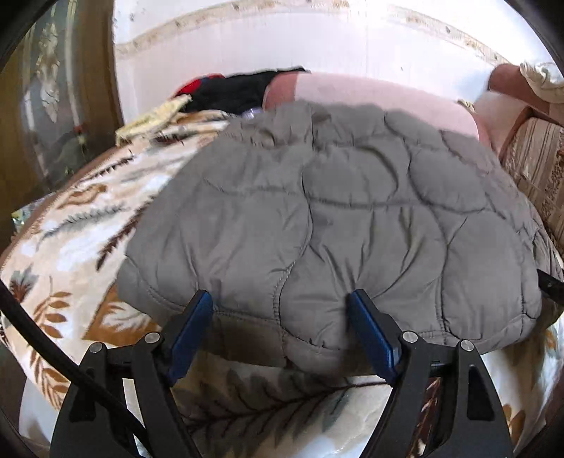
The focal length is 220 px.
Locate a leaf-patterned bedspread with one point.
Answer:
(81, 247)

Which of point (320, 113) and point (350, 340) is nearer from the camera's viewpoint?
point (350, 340)

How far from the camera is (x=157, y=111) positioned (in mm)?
636

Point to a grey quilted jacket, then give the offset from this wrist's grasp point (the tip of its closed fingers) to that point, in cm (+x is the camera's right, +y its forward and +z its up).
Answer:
(335, 218), offset (3.3, -0.1, 4.5)

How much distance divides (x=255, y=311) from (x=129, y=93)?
4.380 ft

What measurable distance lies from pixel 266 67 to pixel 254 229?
886 mm

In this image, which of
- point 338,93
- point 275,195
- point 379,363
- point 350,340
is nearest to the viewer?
point 379,363

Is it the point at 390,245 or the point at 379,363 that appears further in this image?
the point at 390,245

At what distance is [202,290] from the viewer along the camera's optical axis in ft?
0.33

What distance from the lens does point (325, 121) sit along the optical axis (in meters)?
0.22

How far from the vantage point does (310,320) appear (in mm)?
99

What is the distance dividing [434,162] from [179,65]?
3.598 ft

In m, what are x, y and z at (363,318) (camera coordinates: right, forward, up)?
(0.035, 0.084, -0.036)

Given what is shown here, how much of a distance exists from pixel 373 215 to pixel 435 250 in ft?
0.15

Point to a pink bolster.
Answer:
(370, 95)

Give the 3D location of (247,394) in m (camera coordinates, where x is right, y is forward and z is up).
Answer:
(-0.022, 0.117, -0.107)

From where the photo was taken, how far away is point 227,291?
10.9cm

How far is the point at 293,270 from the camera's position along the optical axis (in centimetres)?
11.1

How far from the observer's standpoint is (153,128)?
0.59 metres

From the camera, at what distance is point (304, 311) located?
101 mm
